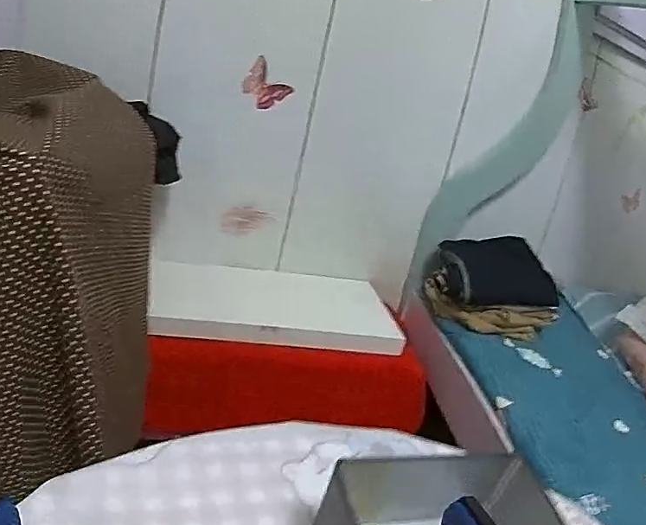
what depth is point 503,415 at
1017 mm
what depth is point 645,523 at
776 mm
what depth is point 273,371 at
1169 mm
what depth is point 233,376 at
1153 mm
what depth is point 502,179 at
1447 mm
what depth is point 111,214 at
733 mm
